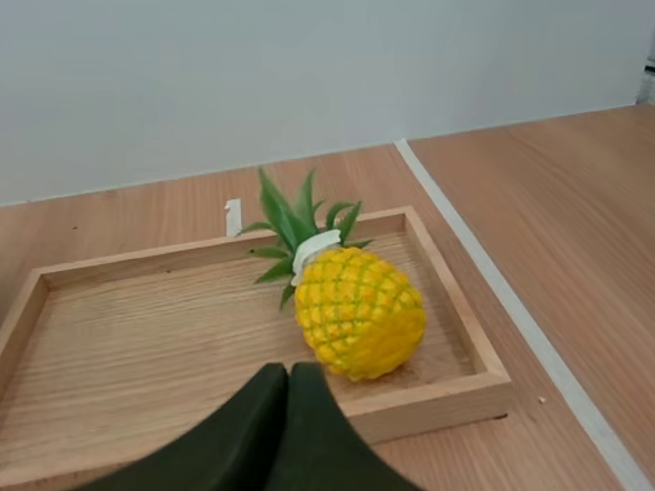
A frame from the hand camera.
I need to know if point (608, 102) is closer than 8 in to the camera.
No.
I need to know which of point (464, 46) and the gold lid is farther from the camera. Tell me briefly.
I can't find the gold lid in this picture.
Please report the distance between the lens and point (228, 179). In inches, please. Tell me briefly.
In this image, the depth of point (228, 179) is roughly 18.4 in.
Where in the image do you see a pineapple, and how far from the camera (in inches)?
(357, 310), 8.9 in
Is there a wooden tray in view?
Yes.
